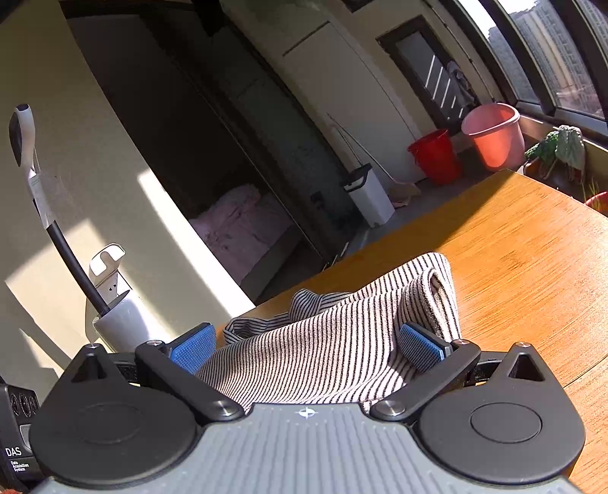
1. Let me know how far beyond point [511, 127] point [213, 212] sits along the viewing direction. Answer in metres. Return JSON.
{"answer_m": 0.63}
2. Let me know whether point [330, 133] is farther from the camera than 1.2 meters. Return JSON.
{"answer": true}
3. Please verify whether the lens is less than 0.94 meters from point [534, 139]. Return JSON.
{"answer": false}
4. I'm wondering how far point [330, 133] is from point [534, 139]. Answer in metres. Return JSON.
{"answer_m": 1.51}
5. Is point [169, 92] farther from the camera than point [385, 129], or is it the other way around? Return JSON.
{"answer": "point [385, 129]"}
